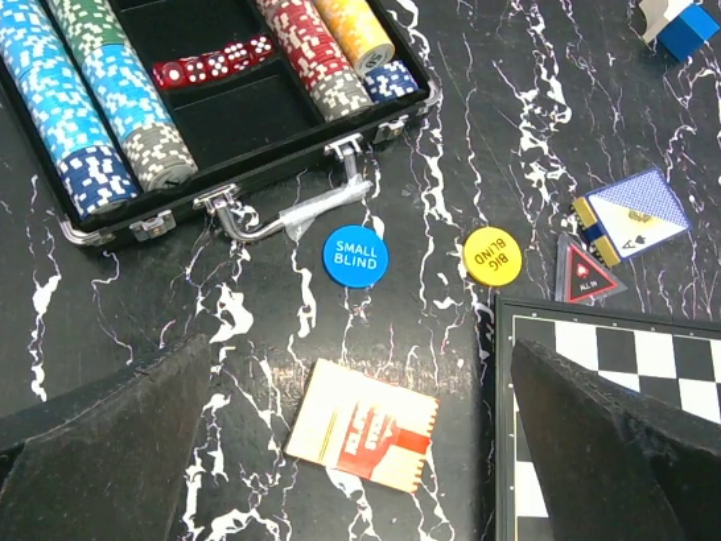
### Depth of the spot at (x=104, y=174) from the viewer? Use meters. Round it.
0.34

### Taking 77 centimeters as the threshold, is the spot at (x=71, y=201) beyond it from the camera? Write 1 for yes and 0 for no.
0

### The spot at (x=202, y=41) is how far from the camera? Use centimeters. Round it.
43

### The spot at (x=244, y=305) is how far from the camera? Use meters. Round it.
0.38

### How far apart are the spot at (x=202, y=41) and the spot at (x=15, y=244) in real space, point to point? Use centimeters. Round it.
21

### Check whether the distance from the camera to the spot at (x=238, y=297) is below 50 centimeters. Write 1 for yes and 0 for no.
1

